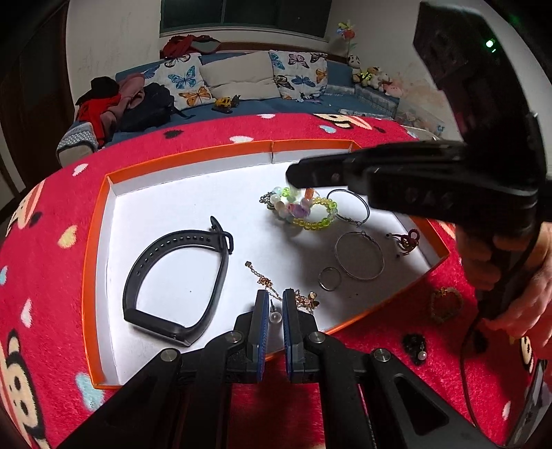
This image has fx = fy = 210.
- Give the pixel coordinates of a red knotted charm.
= column 407, row 240
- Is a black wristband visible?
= Yes.
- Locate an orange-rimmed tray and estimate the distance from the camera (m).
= column 193, row 157, 0.193 meters
